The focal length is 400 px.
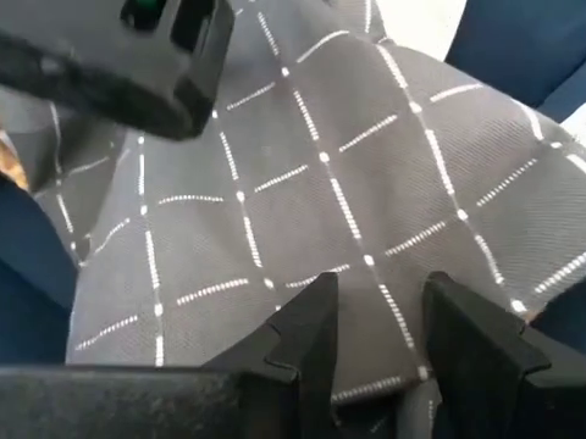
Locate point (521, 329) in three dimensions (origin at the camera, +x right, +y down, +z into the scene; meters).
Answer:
(0.041, 0.020, 0.066)

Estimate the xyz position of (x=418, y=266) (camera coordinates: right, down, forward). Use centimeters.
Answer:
(3.7, 1.4, 11.4)

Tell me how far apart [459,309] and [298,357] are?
3.7 centimetres

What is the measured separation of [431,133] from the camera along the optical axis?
118mm

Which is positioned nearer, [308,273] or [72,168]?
[308,273]

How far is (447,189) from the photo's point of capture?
0.114 metres

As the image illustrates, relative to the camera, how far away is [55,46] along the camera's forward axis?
0.274 ft

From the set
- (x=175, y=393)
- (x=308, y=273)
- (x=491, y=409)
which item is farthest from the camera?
(x=308, y=273)

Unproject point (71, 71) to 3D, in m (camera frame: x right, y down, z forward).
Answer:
(-0.046, -0.031, 0.088)

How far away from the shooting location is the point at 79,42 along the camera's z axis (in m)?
0.084

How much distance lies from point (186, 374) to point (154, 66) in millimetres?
74

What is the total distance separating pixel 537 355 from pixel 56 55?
0.105 m

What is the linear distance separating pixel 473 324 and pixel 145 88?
3.33 inches

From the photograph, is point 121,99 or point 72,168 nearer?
point 121,99

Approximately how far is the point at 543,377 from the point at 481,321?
0.065ft

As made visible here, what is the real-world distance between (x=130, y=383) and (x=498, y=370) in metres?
0.054

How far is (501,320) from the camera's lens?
0.232 ft

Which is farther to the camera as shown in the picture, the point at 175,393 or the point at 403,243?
the point at 403,243

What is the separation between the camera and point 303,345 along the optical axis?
6.5 cm

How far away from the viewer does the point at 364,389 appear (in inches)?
4.13

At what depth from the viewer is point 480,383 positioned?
0.067 m

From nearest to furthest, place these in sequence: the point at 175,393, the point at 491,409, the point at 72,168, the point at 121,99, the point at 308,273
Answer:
the point at 175,393 < the point at 491,409 < the point at 121,99 < the point at 308,273 < the point at 72,168

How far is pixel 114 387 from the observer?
3.7 cm
